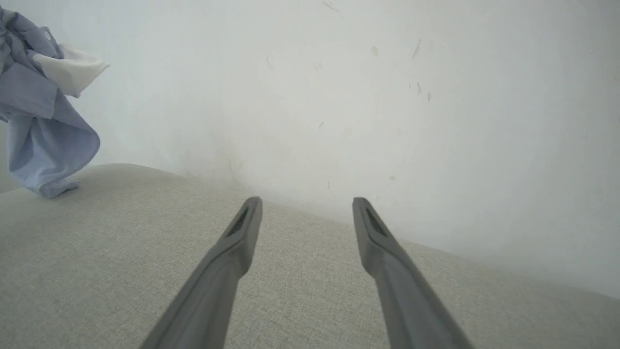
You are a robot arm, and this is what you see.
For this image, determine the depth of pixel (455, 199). Pixel (455, 199) lies at roughly 41.2 cm from the camera.
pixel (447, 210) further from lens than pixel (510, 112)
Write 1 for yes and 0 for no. 1
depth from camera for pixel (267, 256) Relative to the camera, pixel (267, 256) sits at a depth of 27.8 cm.
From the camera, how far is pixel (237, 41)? Pixel (237, 41) sits 46.6 cm from the camera.
